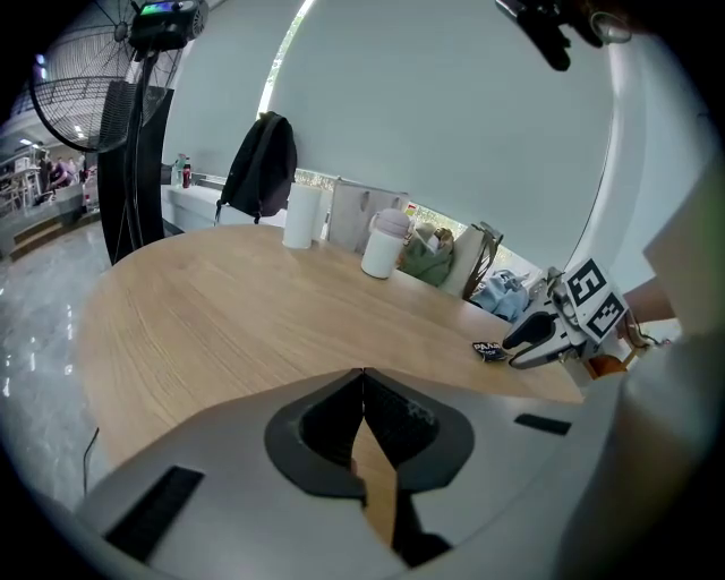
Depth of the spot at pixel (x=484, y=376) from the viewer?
19.5 centimeters.
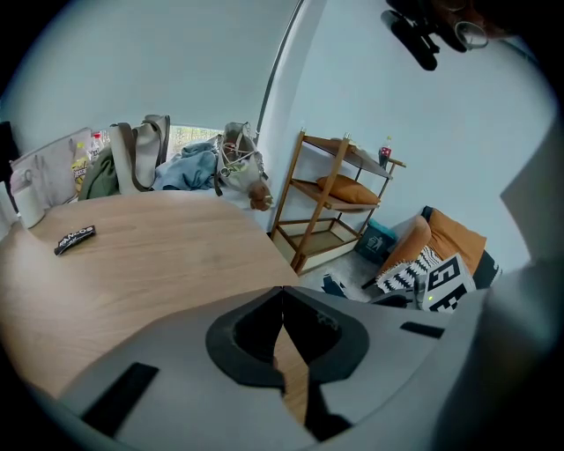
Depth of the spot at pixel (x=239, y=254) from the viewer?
18.8 centimeters.
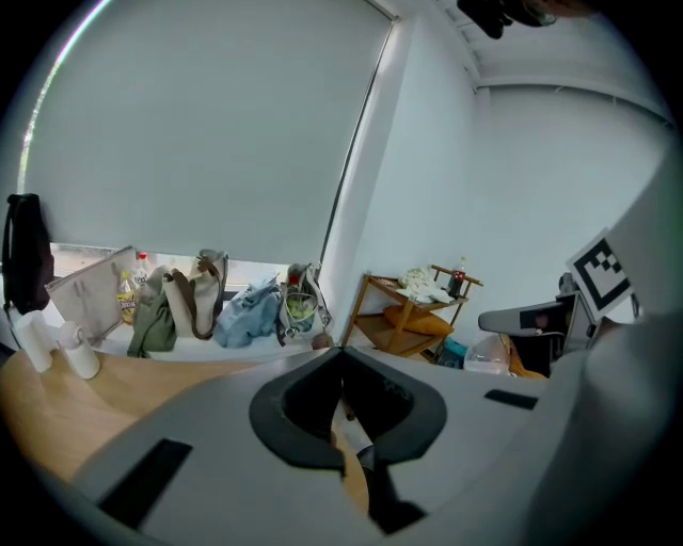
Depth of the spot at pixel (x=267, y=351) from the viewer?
59.2 centimeters.
